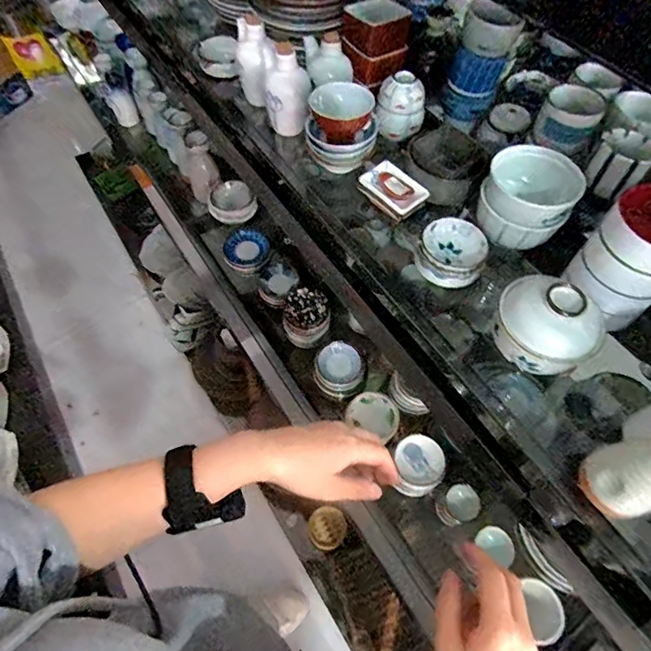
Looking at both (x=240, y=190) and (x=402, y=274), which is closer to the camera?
(x=402, y=274)

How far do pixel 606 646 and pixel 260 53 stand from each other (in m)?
1.006

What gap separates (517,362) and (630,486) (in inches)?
5.59

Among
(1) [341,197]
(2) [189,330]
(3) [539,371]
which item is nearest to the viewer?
(3) [539,371]

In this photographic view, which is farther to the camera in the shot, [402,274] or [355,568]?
[355,568]

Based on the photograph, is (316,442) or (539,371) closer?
(316,442)

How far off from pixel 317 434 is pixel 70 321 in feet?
4.888

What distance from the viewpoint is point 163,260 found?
1.538 m

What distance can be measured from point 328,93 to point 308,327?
403 millimetres

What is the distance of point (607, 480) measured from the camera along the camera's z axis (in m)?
0.403

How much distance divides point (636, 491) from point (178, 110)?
3.655 ft

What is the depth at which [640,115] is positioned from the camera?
1.929ft

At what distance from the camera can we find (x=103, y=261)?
5.798ft

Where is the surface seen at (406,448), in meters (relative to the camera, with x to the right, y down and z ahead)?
(0.133, 0.202, 0.743)

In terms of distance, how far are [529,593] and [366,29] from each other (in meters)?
0.833

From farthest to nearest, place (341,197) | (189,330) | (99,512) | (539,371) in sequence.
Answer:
1. (189,330)
2. (341,197)
3. (539,371)
4. (99,512)

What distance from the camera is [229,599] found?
1.632 ft

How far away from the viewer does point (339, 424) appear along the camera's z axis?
0.415 metres

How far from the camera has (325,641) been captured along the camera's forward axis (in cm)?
114.5

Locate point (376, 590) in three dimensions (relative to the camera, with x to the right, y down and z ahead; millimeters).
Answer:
(116, 599, 1018)

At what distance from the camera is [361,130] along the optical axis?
0.623 metres

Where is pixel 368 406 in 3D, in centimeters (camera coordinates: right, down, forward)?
(7.4, 13.8, 77.2)

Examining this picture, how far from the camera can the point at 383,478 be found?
44.8cm
